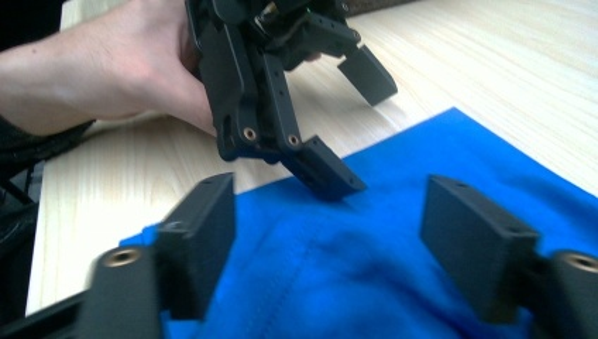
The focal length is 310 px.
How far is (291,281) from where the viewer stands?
0.445 ft

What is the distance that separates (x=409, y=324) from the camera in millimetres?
123

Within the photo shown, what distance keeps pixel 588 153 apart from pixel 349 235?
0.550 feet

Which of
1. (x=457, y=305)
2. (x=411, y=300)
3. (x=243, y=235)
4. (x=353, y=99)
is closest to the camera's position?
(x=457, y=305)

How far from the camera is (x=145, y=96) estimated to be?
0.523 ft

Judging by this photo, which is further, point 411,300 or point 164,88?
point 164,88

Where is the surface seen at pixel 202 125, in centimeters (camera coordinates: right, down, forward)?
(-5.1, -2.4, 16.4)

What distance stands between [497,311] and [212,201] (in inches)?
2.93

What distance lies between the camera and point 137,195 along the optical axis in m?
0.18

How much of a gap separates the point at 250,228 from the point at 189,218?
3.41 inches

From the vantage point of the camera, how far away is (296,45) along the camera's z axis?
17.9cm

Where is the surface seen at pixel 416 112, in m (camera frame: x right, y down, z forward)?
(0.087, -0.042, 0.225)

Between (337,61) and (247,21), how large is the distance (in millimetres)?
151

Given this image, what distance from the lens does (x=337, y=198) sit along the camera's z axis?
0.16 metres

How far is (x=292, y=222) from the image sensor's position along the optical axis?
0.15 metres

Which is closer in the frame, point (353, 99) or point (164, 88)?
point (164, 88)

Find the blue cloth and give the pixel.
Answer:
(395,281)

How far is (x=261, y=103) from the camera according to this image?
143mm
